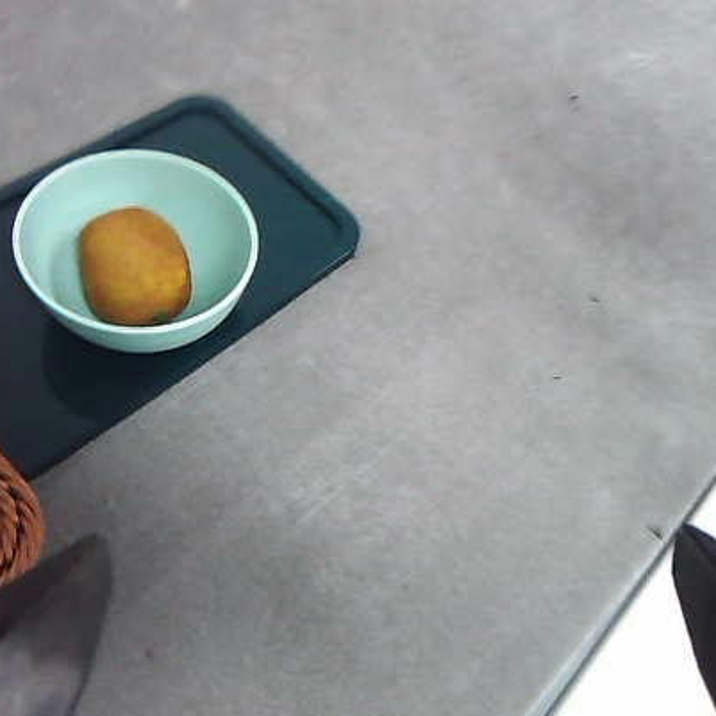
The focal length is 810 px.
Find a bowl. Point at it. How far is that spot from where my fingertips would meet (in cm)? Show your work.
Where the fingertips would meet: pixel (401, 553), depth ≈ 12.3 cm
Bowl: pixel (190, 195), depth ≈ 46.6 cm
Ahead = object depth - fingertip depth = 46.6 - 12.3 = 34.3 cm
Right of the fingertips ≈ -11.9 cm
Down from the fingertips ≈ -12.3 cm
Total distance = √(ahead² + right² + down²) = √(34.3² + (-11.9)² + (-12.3)²) = 38.3 cm
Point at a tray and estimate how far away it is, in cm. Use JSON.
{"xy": [43, 391], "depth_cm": 42.8}
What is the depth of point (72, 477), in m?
0.41
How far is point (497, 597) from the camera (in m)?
0.43
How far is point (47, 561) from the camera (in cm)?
11.1
